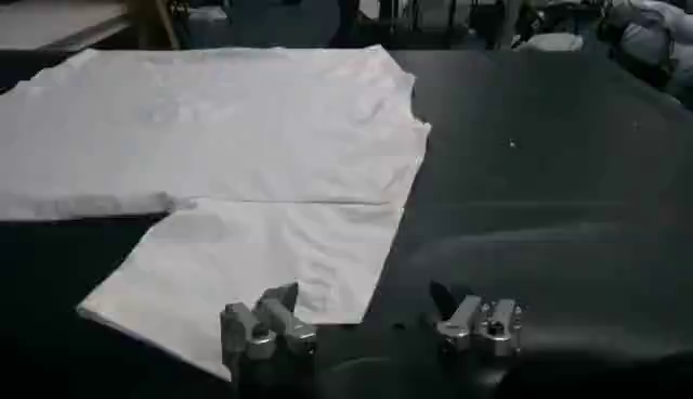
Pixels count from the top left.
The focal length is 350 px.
depth from camera for the spot at pixel (85, 93)
Reply in plain English.
Along the camera's viewing axis, the spot at pixel (85, 93) is 50.8 centimetres out.
How far is the spot at pixel (556, 124) from where the picture was taken? Reply in plain English.
The distance between the lens and the spot at pixel (556, 124) is 44.3 centimetres.
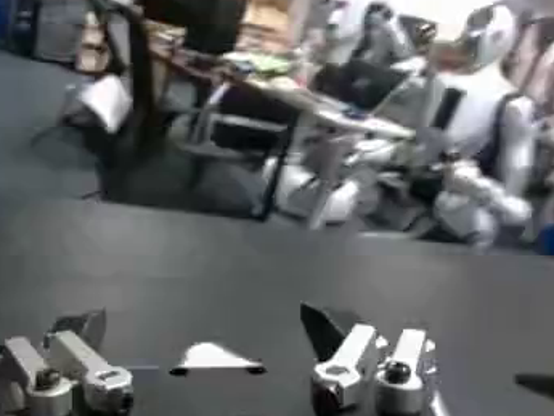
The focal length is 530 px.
depth from camera for the spot at pixel (98, 127)
Reply in plain English.
Along the camera's viewing axis, the spot at pixel (98, 127) is 370.7 centimetres out.
How far is the spot at pixel (363, 66) from where the picture was taken? Reply in plain English.
The distance between the lens and the spot at pixel (363, 66) is 215.0 centimetres.
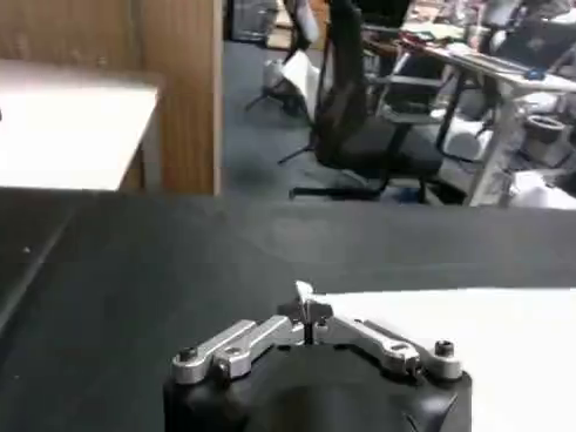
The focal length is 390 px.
depth from camera for the spot at pixel (66, 373)
Reply in plain English.
Along the camera's viewing axis, the spot at pixel (66, 373) is 27.1 centimetres out.
How far is the spot at pixel (15, 353) from where the picture was taken? Reply in plain English.
The distance between the lens and the spot at pixel (15, 353) is 27.9 centimetres.
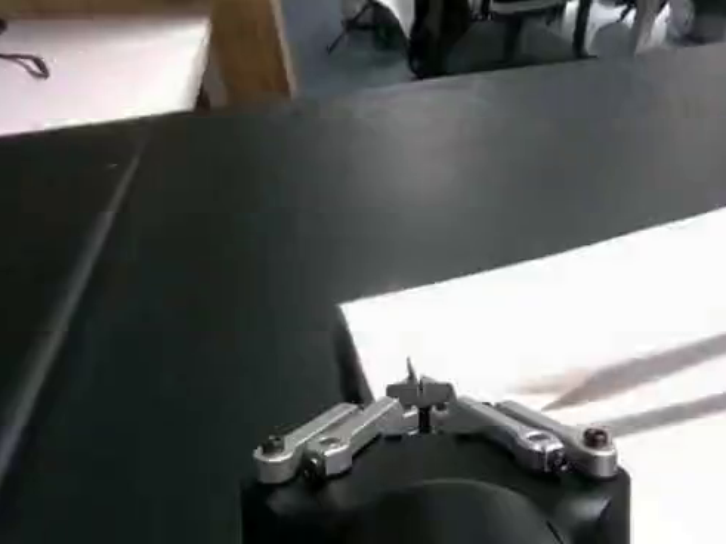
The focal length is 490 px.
depth from camera for the spot at pixel (43, 407)
Reply in plain English.
Along the camera's viewing axis, the spot at pixel (43, 407) is 28.9 centimetres out.
How far is the spot at pixel (22, 132) from where the picture was taken? Reply in plain English.
The distance between the lens and the spot at pixel (22, 132) is 59.1 centimetres.
